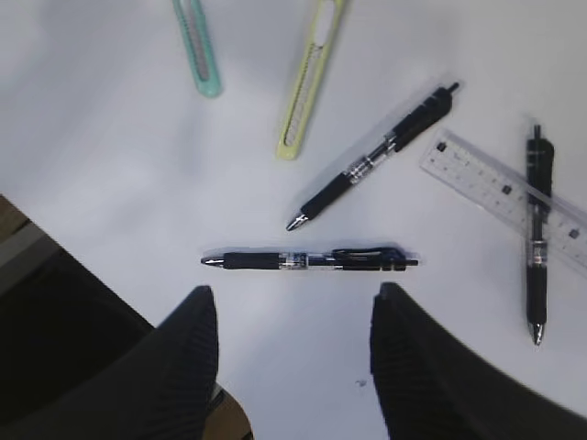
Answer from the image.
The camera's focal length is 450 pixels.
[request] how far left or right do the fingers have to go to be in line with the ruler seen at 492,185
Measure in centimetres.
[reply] About 14 cm to the right, I think.
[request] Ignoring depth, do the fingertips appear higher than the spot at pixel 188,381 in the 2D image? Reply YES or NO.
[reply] YES.
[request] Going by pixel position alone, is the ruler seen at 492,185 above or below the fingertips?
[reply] The ruler seen at 492,185 appears above the fingertips in the photo.
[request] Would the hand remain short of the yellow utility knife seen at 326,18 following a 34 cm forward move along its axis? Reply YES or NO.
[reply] NO.
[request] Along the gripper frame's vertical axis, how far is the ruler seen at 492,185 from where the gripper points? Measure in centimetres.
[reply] In the tool frame, the vertical correction needed to align with the ruler seen at 492,185 is 4 cm down.
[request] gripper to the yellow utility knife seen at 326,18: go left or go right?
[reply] Right, that's it.
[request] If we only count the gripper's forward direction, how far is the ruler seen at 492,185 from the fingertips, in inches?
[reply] About 7 in.
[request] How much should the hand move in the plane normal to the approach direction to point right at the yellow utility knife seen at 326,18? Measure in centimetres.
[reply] The gripper should go 3 cm to the right and 6 cm up.
